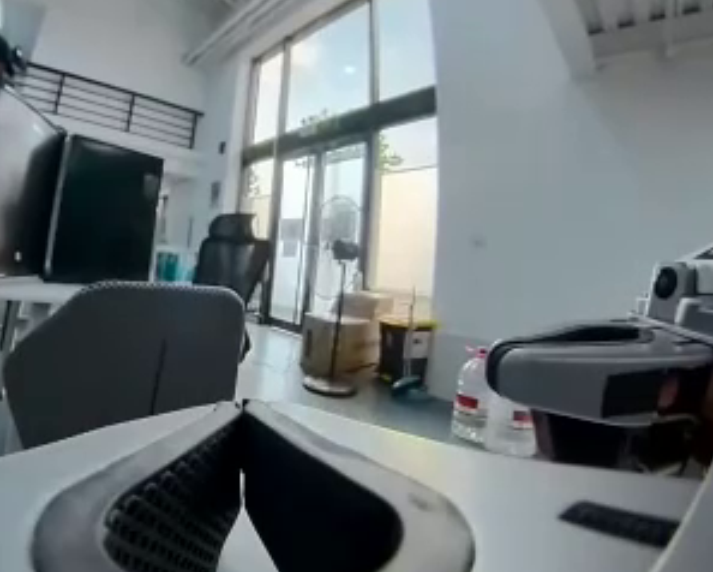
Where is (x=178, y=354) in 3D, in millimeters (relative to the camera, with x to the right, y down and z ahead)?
(-278, 120, 541)

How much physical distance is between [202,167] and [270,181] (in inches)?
57.25

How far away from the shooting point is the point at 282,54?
15.578 feet

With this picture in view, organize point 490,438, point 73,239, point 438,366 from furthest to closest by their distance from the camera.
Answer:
point 438,366 → point 490,438 → point 73,239

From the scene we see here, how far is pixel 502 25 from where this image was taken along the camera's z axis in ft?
8.804

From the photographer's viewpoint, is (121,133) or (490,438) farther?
(121,133)

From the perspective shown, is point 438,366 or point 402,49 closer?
point 438,366

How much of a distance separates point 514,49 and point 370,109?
1.632 m

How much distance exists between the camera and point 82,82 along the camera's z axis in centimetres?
390.5

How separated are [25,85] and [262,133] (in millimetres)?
3821

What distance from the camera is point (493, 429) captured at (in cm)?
204.8

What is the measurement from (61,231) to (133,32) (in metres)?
5.970

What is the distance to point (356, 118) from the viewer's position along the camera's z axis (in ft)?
12.875

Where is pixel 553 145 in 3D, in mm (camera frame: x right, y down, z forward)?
(1491, -952, 2588)

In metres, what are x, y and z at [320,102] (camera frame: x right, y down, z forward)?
(-0.355, -2.325, 4.304)

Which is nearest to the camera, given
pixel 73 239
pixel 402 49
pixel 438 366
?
pixel 73 239

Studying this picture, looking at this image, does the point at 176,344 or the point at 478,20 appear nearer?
the point at 176,344

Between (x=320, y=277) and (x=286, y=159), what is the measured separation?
1679mm

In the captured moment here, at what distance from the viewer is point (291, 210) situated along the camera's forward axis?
454.1cm

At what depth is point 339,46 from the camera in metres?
4.110

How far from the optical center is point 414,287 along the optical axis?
353.3 cm

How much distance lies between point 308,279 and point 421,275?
1.450m

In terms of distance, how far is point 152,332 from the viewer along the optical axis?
49.2 centimetres
